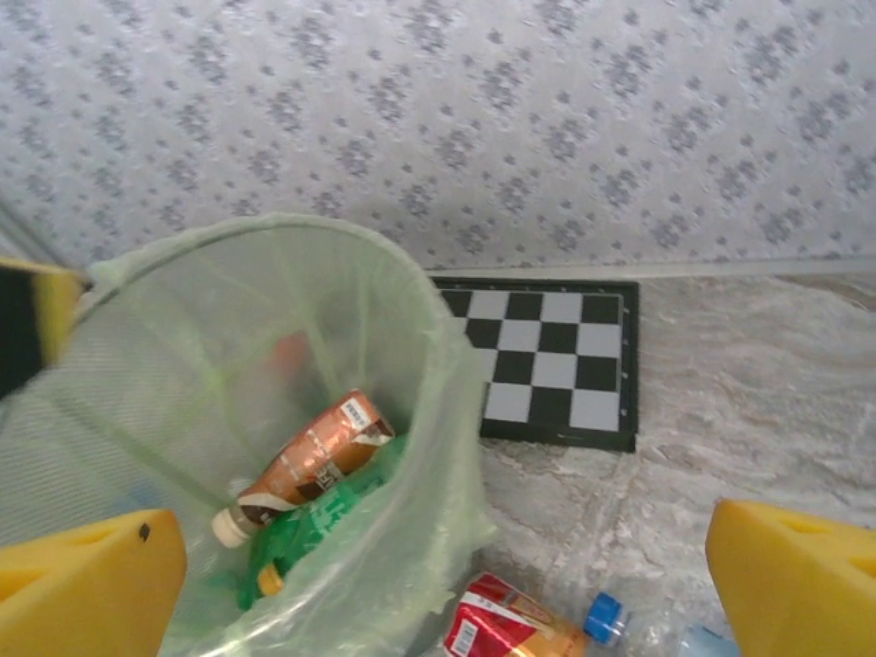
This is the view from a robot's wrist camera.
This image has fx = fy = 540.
the red-labelled bottle depth from viewpoint: 37.5 centimeters
the red-labelled bottle horizontal side vs hand: Right
